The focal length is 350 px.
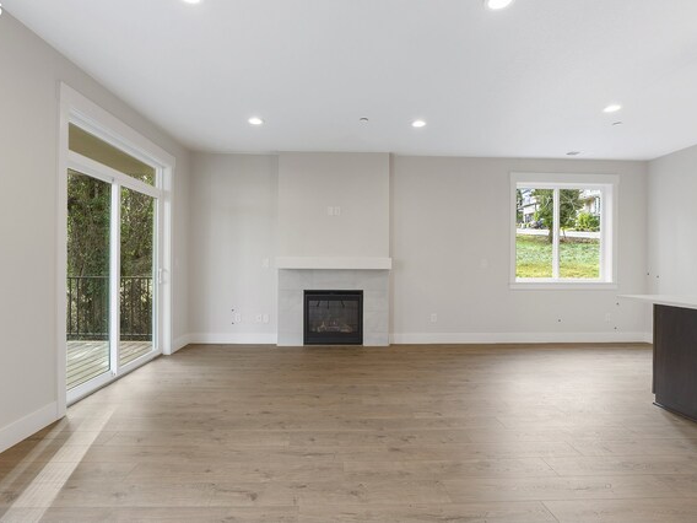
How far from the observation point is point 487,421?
258 cm

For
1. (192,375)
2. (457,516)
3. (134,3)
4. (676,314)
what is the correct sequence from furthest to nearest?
(192,375) > (676,314) > (134,3) > (457,516)

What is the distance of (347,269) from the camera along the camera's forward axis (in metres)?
4.85

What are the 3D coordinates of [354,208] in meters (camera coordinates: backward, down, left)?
(-4.89, -0.75, -0.07)

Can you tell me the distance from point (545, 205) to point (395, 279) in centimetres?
261

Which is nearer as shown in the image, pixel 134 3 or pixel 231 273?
pixel 134 3

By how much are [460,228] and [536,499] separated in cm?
385

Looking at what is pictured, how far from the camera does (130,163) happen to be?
11.9 feet

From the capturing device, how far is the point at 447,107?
11.3 ft

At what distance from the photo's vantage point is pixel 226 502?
5.46 ft

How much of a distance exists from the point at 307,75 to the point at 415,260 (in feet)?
9.95

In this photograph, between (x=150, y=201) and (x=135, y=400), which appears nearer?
(x=135, y=400)

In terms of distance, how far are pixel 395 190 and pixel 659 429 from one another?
12.2 feet

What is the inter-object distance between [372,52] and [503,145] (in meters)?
2.81

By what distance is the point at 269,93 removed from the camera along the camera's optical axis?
3.11m

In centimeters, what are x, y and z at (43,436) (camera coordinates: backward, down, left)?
(-223, 115, 202)

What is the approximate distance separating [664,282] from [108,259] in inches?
277

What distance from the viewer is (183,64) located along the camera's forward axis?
2.63m

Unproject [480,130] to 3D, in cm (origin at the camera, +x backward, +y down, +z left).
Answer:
(-408, -152, -153)

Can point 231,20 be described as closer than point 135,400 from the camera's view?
Yes

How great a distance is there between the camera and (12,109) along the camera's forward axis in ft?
6.96

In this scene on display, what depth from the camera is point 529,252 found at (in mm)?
5353

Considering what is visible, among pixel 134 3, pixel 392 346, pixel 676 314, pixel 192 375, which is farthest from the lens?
pixel 392 346
